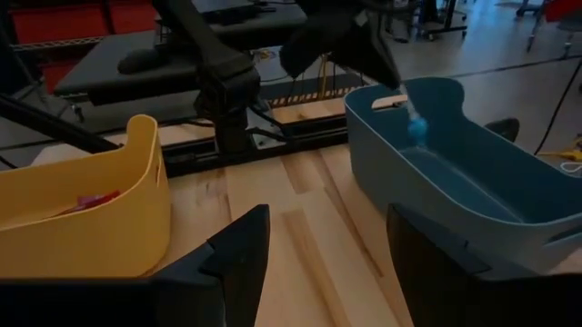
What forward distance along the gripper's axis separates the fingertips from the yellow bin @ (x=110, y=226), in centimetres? 12.6 centimetres
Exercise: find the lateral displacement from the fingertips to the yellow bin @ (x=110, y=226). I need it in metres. 0.172 metres left
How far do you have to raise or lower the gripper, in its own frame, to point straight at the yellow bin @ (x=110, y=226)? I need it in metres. 0.086 metres down
